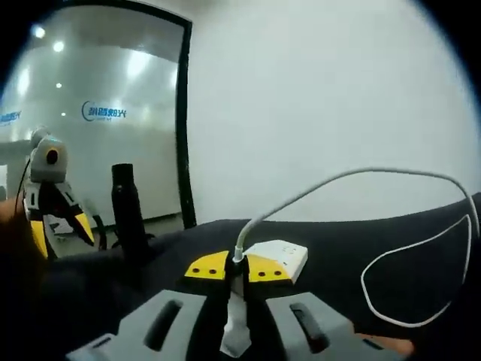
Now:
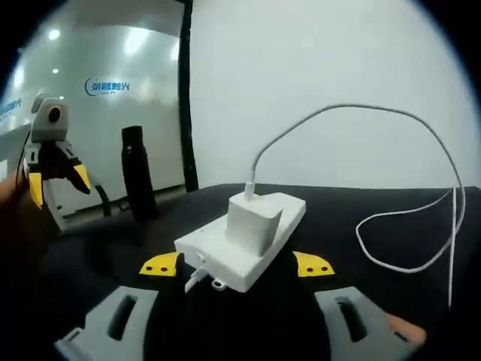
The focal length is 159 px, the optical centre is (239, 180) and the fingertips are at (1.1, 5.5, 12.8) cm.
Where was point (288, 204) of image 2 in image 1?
[287, 256]
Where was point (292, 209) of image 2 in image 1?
[292, 261]
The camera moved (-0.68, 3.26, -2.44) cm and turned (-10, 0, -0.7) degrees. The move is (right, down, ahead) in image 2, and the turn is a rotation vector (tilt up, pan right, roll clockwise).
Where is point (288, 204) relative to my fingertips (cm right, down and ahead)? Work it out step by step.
Match in image 1: (287, 256)
Lens distortion: too large to triangulate
Estimated depth ≈ 25.0 cm
Right of the camera ≈ 8.1 cm
Down from the camera ≈ 3.8 cm
Offset = (right, down, depth) − fingertips = (8.1, 3.8, 25.0) − (1.1, 5.5, 12.8) = (7.0, -1.7, 12.2) cm
If I closed now, would that point be between the fingertips? no
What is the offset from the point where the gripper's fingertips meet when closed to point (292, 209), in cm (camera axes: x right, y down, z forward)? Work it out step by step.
Match in image 1: (292, 261)
Lens distortion: too large to triangulate
Estimated depth ≈ 23.2 cm
Right of the camera ≈ 8.2 cm
Down from the camera ≈ 4.4 cm
Offset = (right, down, depth) − fingertips = (8.2, 4.4, 23.2) − (1.1, 5.5, 12.8) = (7.1, -1.1, 10.4) cm
If I closed now, would that point be between the fingertips? no
